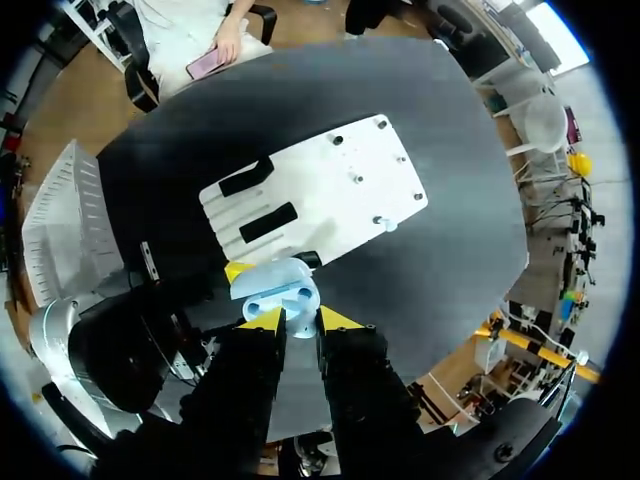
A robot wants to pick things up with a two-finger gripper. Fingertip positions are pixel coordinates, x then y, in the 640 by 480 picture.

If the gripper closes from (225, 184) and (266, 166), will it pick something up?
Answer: No

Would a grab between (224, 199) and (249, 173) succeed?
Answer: No

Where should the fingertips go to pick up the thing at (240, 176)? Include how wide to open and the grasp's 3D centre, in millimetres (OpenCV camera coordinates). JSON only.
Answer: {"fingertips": [[240, 165], [255, 195]], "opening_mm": 44, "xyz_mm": [-75, -66, 249]}

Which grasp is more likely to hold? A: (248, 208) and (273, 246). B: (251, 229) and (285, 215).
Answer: A

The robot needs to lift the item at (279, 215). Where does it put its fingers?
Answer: [[260, 207], [276, 238]]

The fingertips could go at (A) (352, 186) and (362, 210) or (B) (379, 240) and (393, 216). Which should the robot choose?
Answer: B

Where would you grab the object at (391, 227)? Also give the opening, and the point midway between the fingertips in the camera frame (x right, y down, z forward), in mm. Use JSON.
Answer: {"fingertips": [[374, 234], [387, 213]], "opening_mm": 35, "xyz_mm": [99, -13, 276]}

